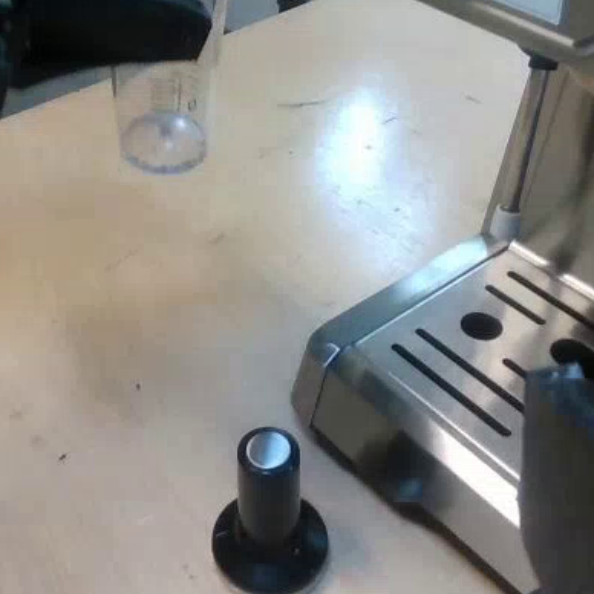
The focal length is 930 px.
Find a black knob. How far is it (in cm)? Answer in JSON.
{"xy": [267, 516], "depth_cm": 37.2}
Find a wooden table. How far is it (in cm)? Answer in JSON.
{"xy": [34, 293], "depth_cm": 54.4}
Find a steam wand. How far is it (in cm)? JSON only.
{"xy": [521, 155], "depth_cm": 41.9}
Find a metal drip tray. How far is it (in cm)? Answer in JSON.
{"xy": [447, 362], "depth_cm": 41.5}
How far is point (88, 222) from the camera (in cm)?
59.4
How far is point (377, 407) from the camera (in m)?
0.403
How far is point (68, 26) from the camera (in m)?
0.312
